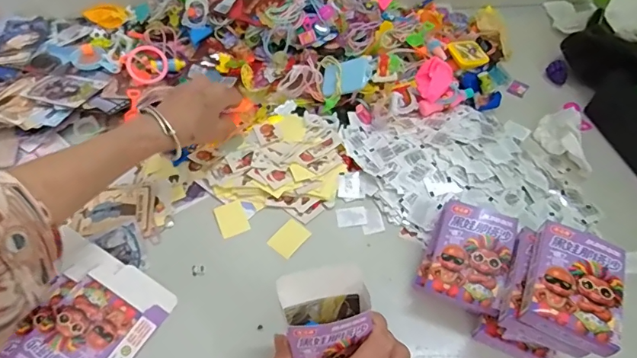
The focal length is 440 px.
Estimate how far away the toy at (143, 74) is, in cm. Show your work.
Endpoints: (124, 64), (168, 64)
Actual size ≈ 5.8 cm
Size in pixels = 168 − 124 = 44 px
Depth = focal length × actual size / size in pixels = 440 × 5.8 / 44 = 58.0 cm
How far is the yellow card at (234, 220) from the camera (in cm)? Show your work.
Endpoints: (226, 203), (237, 235)
Actual size ≈ 3.7 cm
Size in pixels = √((237 − 226)² + (235 − 203)²) = 34 px
Depth = focal length × actual size / size in pixels = 440 × 3.7 / 34 = 47.9 cm
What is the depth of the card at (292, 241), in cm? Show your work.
Endpoints: (302, 224), (276, 252)
Actual size ≈ 4.1 cm
Size in pixels = √((302 − 276)² + (252 − 224)²) = 38 px
Depth = focal length × actual size / size in pixels = 440 × 4.1 / 38 = 47.5 cm
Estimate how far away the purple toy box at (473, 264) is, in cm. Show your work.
Endpoints: (485, 208), (453, 302)
Actual size ≈ 9.5 cm
Size in pixels = √((485 − 453)² + (302 − 208)²) = 99 px
Depth = focal length × actual size / size in pixels = 440 × 9.5 / 99 = 42.2 cm
